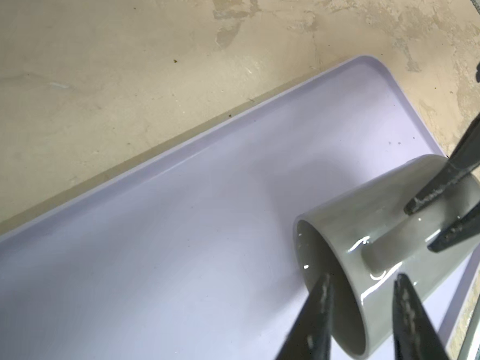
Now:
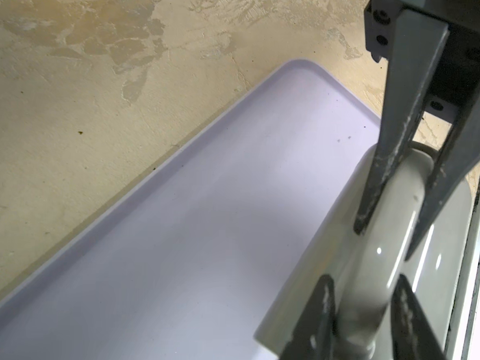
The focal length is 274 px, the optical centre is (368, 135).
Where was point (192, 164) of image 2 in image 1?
[263, 122]
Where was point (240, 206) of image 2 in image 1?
[296, 175]
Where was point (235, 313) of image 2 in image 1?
[274, 276]
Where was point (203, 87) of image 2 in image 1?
[284, 54]
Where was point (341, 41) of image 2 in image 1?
[405, 52]
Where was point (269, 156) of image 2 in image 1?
[329, 137]
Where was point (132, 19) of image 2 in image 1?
out of view
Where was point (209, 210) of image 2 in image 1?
[270, 170]
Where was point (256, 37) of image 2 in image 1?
[336, 25]
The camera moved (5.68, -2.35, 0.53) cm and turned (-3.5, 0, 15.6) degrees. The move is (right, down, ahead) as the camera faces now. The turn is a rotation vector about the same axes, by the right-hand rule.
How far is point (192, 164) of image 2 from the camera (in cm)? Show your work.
Match in image 1: (263, 122)
Lens distortion: small
With the camera's turn undone = (263, 122) rotated by (3.5, 0, -15.6) degrees = (261, 134)
Parallax in x = 261 − 192 = 69 px
Pixels from centre = 261 − 368 = -107 px
Depth = (focal length × move right − pixels from centre × move ahead) ÷ parallax = (274 × 5.68 − (-107) × 0.53) ÷ 69 = (1556.32 − (-56.71)) ÷ 69 = 1613.03 ÷ 69 = 23.4 cm
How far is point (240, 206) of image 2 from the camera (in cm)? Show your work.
Match in image 1: (296, 175)
Lens distortion: small
With the camera's turn undone = (296, 175) rotated by (3.5, 0, -15.6) degrees = (308, 176)
Parallax in x = 308 − 240 = 68 px
Pixels from centre = 308 − 368 = -60 px
Depth = (focal length × move right − pixels from centre × move ahead) ÷ parallax = (274 × 5.68 − (-60) × 0.53) ÷ 68 = (1556.32 − (-31.8)) ÷ 68 = 1588.12 ÷ 68 = 23.4 cm
